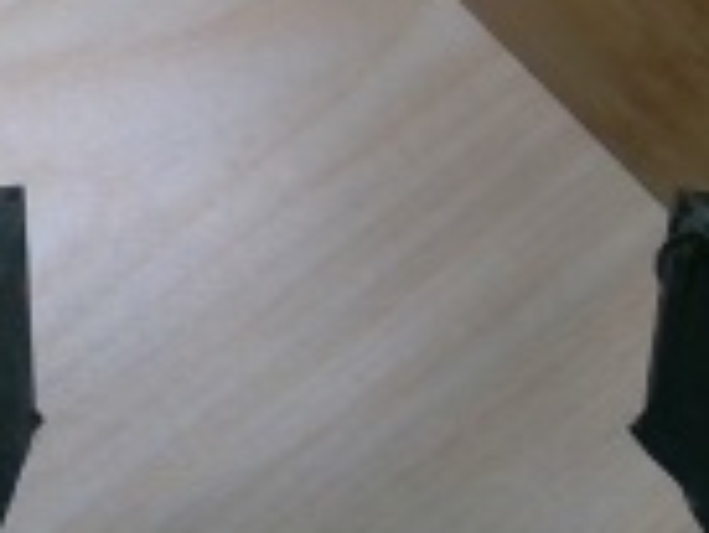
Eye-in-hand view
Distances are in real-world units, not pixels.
The distance from the point at (292,323) to the point at (43,80) is 48mm.
Of the point at (426,18) and the point at (380,344), the camera is farther from the point at (426,18).
The estimated depth of the point at (370,421) from the camera is 133mm.
The estimated depth of the point at (43,80) from the camera is 149mm.
By my estimate, the point at (292,323) is 137mm from the camera.
The actual distance between the point at (380,344) and the point at (349,80) is close to 39mm.
The point at (131,287) is at a depth of 136mm.
Straight-line distance, the point at (426,18) to the point at (131,287): 59mm.
